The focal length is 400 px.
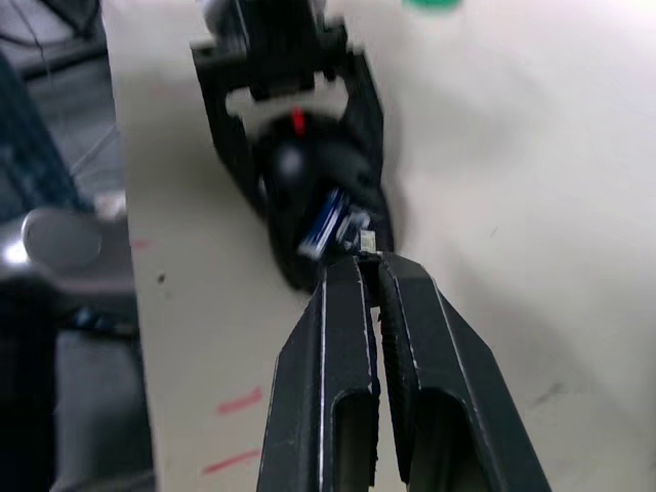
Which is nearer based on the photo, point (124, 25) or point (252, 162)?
point (252, 162)

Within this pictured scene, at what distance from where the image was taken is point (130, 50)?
0.963 feet

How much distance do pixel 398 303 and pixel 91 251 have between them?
15.58 inches

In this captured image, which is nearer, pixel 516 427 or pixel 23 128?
pixel 516 427

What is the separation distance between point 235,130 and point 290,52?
0.154 feet

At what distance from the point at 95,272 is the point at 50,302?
50 mm

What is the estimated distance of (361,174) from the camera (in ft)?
0.629

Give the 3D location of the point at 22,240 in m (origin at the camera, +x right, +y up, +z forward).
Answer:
(-0.257, -0.001, 0.333)

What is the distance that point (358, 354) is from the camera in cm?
6.2

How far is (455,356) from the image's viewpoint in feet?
0.206

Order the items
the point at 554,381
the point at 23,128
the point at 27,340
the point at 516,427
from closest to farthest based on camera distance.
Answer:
the point at 516,427 → the point at 554,381 → the point at 27,340 → the point at 23,128

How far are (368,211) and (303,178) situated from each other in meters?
0.033

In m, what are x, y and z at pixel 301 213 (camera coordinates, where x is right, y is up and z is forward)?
(-0.012, 0.012, 0.183)

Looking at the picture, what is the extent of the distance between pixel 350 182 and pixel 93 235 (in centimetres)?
31.8

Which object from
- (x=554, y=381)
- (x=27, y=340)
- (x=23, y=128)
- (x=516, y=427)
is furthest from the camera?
(x=23, y=128)

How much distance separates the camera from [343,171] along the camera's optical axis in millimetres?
189

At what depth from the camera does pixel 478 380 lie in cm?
6.1

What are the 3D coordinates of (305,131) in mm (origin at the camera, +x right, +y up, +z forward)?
(-11, 53, 199)

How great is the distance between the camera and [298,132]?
0.199 m

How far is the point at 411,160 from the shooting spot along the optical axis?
23.2 cm

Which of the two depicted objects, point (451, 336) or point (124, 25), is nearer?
point (451, 336)

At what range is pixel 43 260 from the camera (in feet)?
1.110

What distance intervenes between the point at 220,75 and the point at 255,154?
0.131ft
